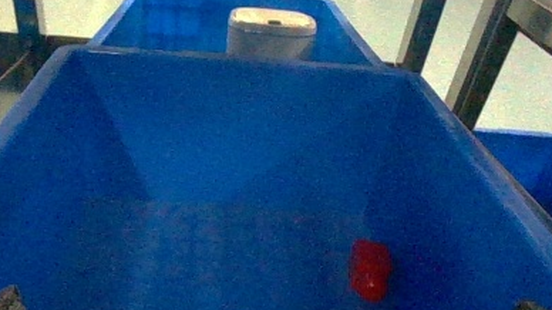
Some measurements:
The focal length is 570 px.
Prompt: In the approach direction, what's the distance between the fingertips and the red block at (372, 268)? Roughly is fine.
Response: approximately 336 millimetres

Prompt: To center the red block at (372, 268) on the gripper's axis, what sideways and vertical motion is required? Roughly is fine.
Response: 132 millimetres to the right; 261 millimetres down

